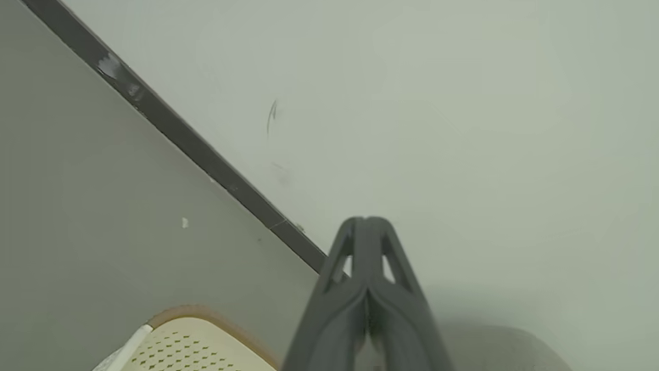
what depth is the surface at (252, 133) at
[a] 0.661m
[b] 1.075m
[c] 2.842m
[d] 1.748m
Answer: a
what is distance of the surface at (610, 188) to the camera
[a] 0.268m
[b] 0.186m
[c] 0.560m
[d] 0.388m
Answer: c
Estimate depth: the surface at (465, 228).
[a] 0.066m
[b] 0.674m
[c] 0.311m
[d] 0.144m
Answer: b
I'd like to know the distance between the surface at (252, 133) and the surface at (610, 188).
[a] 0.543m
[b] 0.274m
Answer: a
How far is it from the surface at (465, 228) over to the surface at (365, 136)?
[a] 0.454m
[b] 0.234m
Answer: b
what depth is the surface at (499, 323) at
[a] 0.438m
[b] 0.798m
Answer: b
